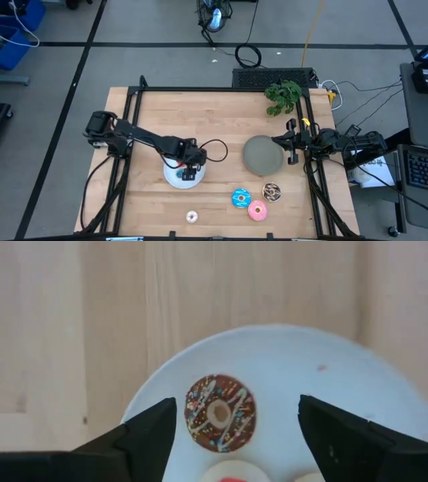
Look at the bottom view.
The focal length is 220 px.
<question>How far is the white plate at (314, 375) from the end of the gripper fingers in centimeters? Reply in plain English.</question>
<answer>About 6.7cm.</answer>
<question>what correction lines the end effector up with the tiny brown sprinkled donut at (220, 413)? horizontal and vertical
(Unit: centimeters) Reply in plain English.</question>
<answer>I'd say 0.7cm left and 1.3cm down.</answer>
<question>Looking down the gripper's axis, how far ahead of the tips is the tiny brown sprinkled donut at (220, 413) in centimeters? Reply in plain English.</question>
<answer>Estimated 1.0cm.</answer>
